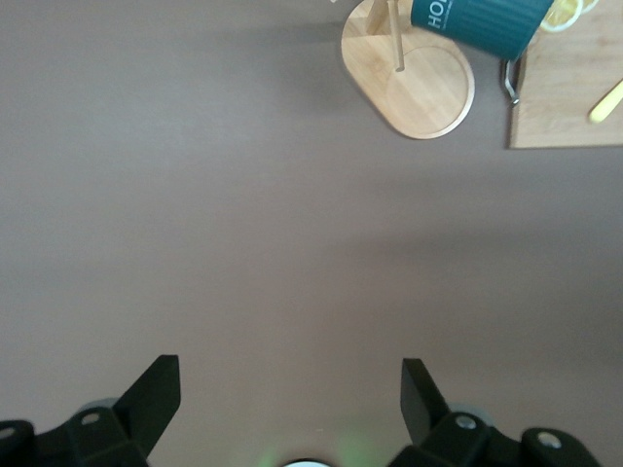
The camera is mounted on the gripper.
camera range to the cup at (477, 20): 29.0cm
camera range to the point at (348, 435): 68.6cm
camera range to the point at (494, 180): 58.3cm
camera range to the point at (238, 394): 66.3cm
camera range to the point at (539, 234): 60.4cm
